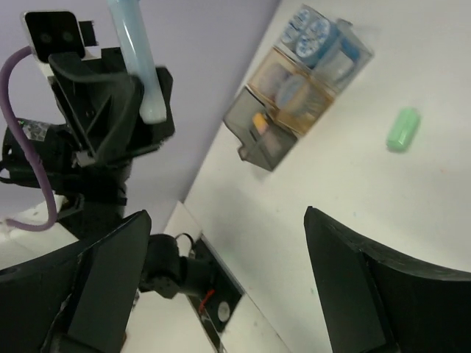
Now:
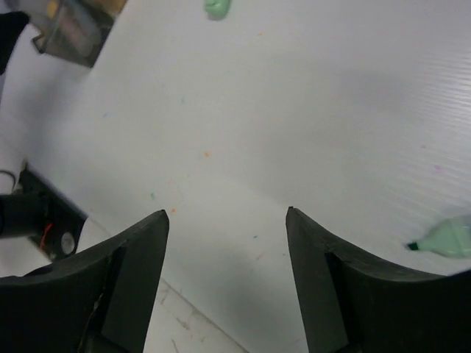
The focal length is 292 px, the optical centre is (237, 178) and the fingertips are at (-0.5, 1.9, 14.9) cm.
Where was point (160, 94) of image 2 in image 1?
[332, 204]
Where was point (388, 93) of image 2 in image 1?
out of view
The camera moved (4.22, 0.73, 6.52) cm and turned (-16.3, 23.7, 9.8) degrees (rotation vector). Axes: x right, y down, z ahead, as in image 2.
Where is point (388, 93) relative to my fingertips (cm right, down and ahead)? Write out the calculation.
Same point in image 1: out of view, so can't triangulate
Estimated depth ≈ 19.6 cm
Right of the camera ≈ 10.3 cm
Down from the camera ≈ -5.8 cm
Offset = (right, down, depth) - fingertips = (10.3, -5.8, 19.6) - (-0.5, 1.9, 14.9) = (10.8, -7.7, 4.7) cm
Would closing now pinch that exact spot? no
